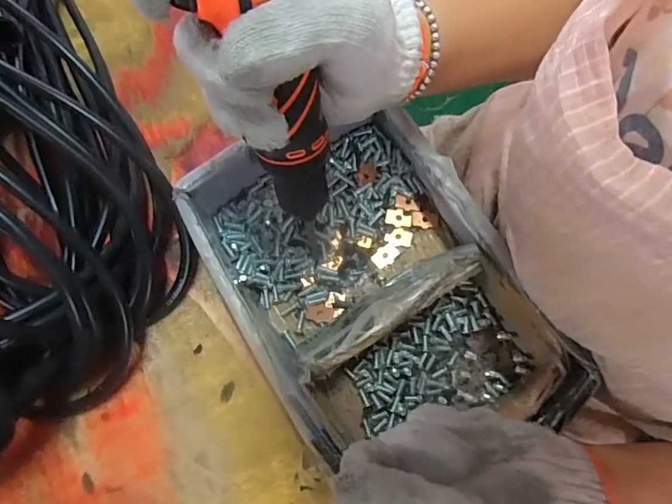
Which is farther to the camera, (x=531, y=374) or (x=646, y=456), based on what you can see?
(x=531, y=374)

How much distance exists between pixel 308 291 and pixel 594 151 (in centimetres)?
22.3

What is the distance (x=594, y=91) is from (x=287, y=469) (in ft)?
0.954

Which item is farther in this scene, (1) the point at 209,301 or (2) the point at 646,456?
(1) the point at 209,301

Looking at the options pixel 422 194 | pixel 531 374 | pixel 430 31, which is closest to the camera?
pixel 430 31

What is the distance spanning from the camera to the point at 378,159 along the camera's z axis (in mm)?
370

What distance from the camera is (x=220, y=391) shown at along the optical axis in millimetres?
338

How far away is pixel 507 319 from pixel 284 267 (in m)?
0.166

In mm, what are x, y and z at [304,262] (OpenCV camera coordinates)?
(-24, 8, 351)

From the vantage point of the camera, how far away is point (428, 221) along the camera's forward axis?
36.2 centimetres

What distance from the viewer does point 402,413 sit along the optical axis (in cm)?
32.5

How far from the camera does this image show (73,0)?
1.355ft

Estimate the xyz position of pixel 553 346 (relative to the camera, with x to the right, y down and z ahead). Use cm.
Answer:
(13.9, 6.0, 30.1)

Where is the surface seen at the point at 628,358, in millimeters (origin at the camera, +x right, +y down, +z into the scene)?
(140, 51, 226)

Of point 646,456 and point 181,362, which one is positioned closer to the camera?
point 646,456

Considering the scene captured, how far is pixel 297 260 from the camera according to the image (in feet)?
1.150

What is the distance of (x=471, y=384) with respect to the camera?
33.6 cm

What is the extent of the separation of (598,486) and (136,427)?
289mm

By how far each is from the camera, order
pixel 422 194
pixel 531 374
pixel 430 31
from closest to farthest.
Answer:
pixel 430 31 → pixel 531 374 → pixel 422 194

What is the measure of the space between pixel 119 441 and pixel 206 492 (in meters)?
0.072

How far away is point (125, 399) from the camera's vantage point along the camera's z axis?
1.104ft

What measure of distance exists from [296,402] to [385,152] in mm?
199

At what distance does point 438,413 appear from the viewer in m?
0.251
